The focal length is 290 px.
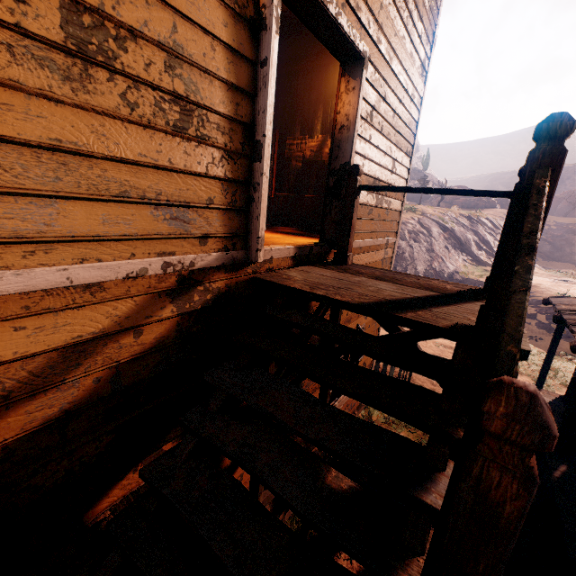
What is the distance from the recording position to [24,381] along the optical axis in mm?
1454

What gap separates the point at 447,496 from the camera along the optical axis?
2.57ft

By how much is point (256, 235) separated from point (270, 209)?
19.7ft

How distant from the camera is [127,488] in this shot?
2.10 metres

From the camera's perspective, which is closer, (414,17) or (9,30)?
(9,30)

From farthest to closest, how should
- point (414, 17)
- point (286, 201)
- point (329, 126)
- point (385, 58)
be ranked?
point (286, 201), point (329, 126), point (414, 17), point (385, 58)

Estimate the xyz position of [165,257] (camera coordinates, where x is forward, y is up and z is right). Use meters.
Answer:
(1.93, 0.20, -0.82)

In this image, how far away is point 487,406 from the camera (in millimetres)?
681

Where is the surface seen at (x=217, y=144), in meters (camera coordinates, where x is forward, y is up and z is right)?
(2.06, 1.03, -0.50)

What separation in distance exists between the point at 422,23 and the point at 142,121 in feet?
18.5

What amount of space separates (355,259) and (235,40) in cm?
337

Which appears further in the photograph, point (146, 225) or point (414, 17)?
point (414, 17)

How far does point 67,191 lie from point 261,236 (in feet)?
4.54

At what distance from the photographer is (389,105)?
14.6ft

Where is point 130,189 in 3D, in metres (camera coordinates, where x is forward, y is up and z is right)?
(1.66, 0.57, -0.90)

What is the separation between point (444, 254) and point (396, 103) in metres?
23.0

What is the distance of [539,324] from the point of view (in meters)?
16.0

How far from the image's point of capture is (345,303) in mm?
2096

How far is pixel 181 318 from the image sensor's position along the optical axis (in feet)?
7.10

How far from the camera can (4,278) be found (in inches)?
51.2

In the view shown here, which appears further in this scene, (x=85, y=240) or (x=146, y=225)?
(x=146, y=225)

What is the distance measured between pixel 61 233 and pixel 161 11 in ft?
4.38

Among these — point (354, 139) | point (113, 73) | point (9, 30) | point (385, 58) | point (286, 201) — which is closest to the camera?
point (9, 30)
